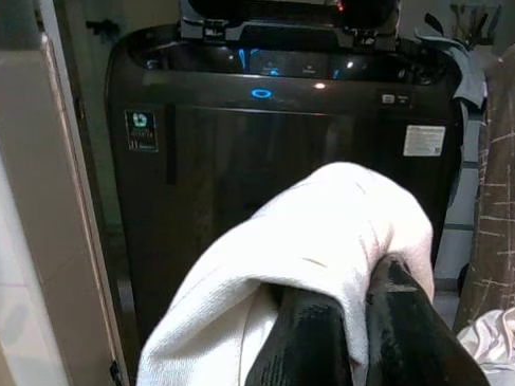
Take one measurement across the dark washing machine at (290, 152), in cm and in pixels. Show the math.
Real size ≈ 55.0 cm
Edges: (117, 177), (461, 128)
Size in pixels = sqrt((461 - 117)^2 + (177 - 128)^2) = 347 px
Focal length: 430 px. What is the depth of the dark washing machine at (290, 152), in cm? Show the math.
Distance from the camera = focal length * real size / size in pixels = 430 * 55.0 / 347 = 68.2 cm
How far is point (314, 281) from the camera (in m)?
0.072
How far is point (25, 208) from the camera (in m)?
0.537
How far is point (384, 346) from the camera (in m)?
0.066
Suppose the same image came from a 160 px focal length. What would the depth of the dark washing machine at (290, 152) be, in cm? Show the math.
Distance from the camera = focal length * real size / size in pixels = 160 * 55.0 / 347 = 25.4 cm
